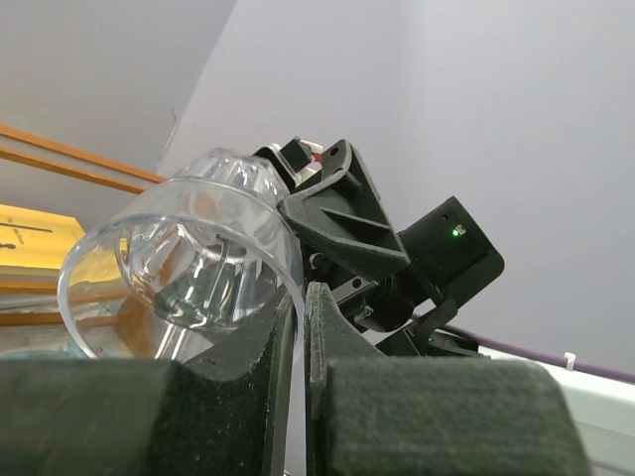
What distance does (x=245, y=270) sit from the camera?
0.179 meters

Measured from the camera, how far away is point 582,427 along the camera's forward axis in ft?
0.804

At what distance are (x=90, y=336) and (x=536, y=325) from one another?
0.544 m

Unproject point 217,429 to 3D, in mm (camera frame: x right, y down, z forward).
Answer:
(-12, 22, 45)

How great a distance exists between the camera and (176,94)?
71.9 centimetres

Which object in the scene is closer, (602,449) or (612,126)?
(602,449)

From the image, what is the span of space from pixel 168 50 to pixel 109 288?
25.28 inches

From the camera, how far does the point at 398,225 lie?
59.4 centimetres

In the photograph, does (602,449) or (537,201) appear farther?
(537,201)

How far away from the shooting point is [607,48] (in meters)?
0.486

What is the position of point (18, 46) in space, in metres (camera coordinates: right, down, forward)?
(-0.380, -0.247, 0.484)

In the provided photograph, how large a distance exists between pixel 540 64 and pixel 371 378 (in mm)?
618

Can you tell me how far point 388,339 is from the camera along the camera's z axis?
282mm

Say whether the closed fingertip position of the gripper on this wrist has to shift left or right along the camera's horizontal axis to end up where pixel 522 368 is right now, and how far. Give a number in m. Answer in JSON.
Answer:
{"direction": "right", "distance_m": 0.025}

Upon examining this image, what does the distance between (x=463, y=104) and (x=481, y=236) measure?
36.3 cm

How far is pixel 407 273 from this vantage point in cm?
28.7

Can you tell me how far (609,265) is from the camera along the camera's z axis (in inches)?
19.42

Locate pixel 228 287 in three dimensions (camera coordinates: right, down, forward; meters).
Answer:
(-0.042, 0.020, 0.177)

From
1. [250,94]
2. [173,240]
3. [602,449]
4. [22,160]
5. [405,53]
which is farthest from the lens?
[250,94]

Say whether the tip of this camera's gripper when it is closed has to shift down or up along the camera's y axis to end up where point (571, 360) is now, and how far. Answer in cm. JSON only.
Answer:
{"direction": "down", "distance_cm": 6.4}

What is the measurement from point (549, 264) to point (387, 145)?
28.5 centimetres

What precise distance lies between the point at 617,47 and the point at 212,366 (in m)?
0.627

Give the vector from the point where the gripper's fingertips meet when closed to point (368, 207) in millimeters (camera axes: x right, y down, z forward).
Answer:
(35, -39, 76)

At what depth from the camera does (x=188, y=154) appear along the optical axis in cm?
74.8

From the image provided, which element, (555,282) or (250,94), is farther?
(250,94)

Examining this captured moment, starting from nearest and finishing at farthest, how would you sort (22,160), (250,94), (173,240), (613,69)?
1. (173,240)
2. (22,160)
3. (613,69)
4. (250,94)

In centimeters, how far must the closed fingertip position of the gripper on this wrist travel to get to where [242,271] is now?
4.2
